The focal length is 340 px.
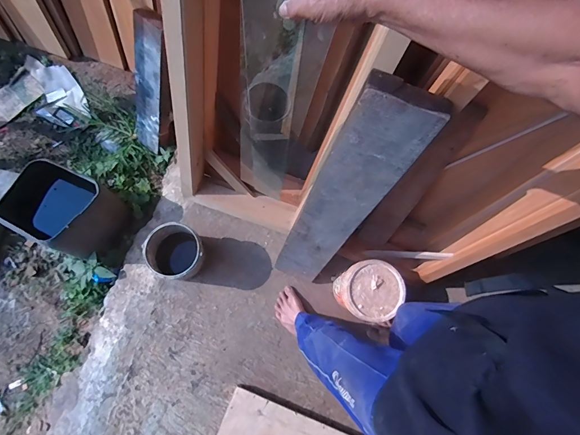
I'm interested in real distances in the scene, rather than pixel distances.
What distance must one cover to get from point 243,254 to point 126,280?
1.510 feet

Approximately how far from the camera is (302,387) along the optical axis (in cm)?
121.8

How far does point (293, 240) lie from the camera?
1074mm

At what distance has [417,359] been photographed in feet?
1.714

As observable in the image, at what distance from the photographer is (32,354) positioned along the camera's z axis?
3.970 ft

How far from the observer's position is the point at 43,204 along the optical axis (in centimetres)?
111.3

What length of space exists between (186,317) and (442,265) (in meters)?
0.904

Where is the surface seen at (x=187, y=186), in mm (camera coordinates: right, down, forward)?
(-383, -114, 1222)

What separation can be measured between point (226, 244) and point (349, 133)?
766 millimetres

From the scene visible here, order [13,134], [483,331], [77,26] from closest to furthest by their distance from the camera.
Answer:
[483,331], [77,26], [13,134]

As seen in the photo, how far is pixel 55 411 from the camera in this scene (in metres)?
1.147

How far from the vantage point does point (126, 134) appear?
144.2 cm

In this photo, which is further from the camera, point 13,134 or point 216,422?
point 13,134

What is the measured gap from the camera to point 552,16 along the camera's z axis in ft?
1.018

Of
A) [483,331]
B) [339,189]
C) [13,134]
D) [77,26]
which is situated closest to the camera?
[483,331]

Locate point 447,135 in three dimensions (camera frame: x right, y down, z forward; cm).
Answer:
(40.8, -21.4, 91.3)

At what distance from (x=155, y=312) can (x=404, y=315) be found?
2.793 ft

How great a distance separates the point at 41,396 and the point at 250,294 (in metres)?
0.856

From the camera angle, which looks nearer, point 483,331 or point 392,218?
point 483,331

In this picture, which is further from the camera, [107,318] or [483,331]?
[107,318]

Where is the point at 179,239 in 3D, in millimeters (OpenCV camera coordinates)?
(-441, 86, 1299)

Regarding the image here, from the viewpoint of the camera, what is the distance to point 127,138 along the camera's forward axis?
1430 mm

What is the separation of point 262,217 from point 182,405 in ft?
2.363
